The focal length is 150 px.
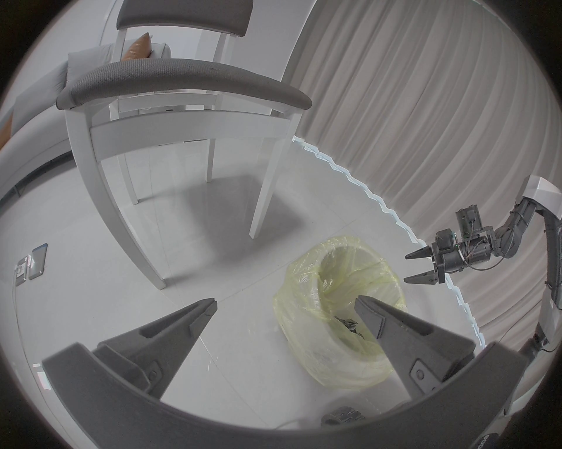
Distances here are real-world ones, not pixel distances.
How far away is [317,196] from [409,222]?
91.3cm

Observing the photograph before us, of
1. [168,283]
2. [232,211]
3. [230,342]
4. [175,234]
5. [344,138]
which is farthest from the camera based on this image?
[344,138]

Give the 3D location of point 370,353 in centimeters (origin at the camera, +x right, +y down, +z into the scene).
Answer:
(13.3, 19.1, 16.3)

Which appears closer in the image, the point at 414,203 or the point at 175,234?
the point at 175,234

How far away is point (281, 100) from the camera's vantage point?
0.19 meters

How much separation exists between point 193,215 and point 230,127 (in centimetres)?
41.6

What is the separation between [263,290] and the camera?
422 millimetres

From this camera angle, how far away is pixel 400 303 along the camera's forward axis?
0.24 metres

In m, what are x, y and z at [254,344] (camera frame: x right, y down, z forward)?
(-0.065, 0.297, 0.315)

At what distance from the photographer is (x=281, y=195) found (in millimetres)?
764

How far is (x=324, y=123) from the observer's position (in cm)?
135.6

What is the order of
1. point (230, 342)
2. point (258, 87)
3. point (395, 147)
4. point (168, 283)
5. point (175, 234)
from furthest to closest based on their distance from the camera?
point (395, 147) > point (175, 234) > point (168, 283) > point (230, 342) > point (258, 87)

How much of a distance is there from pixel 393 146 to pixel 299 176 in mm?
881

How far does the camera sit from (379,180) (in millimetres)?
1154

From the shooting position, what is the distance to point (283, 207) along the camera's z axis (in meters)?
0.70

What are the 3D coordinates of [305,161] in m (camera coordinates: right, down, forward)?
(0.213, -0.553, 1.238)

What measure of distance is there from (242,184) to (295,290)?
631 mm

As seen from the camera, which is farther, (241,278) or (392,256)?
(392,256)

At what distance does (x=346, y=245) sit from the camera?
29.6 cm

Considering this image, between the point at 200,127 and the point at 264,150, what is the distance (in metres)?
1.06

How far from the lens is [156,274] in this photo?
0.28 meters

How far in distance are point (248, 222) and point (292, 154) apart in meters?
0.95

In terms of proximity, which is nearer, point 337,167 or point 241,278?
point 241,278
